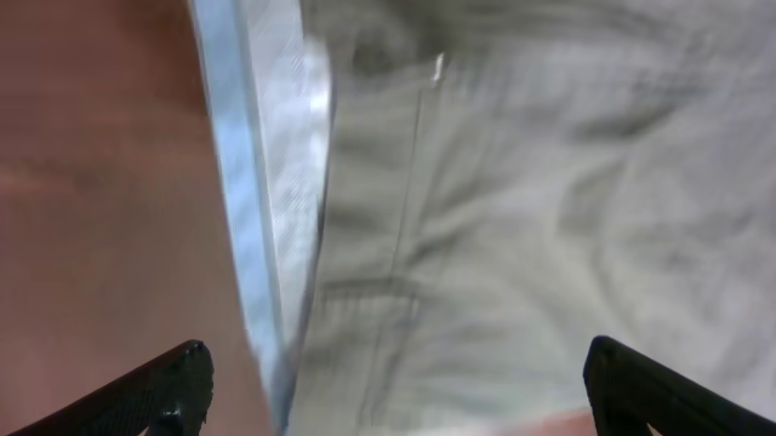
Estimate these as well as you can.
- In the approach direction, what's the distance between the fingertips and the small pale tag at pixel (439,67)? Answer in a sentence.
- In the gripper's forward direction, the gap from the tips to the small pale tag at pixel (439,67) measures 11.5 centimetres.
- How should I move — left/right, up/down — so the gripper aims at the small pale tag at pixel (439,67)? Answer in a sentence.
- The alignment correction needed for the small pale tag at pixel (439,67) in the gripper's frame is 2.2 centimetres to the right and 5.6 centimetres up.
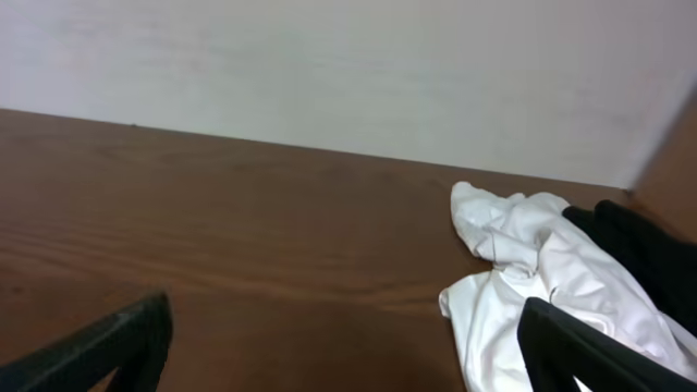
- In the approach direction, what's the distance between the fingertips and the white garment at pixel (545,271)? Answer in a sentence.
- In the gripper's forward direction, the gap from the tips to the white garment at pixel (545,271) measures 21.5 centimetres.
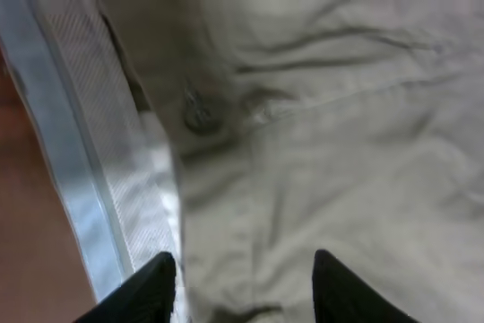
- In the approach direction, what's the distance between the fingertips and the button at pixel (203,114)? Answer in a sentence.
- In the gripper's forward direction, the gap from the tips to the button at pixel (203,114) measures 6.6 centimetres.
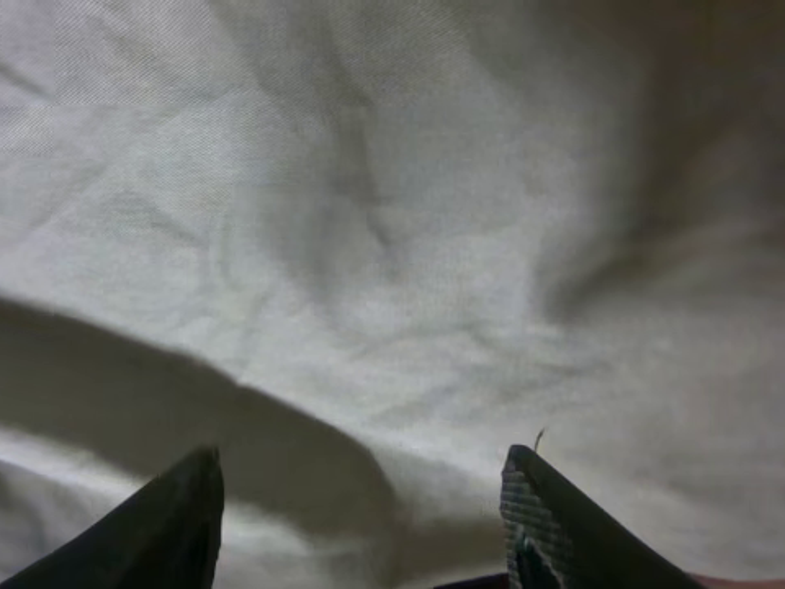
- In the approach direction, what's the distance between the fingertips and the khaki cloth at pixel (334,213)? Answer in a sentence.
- In the gripper's forward direction, the gap from the tips to the khaki cloth at pixel (334,213) measures 2.8 centimetres.
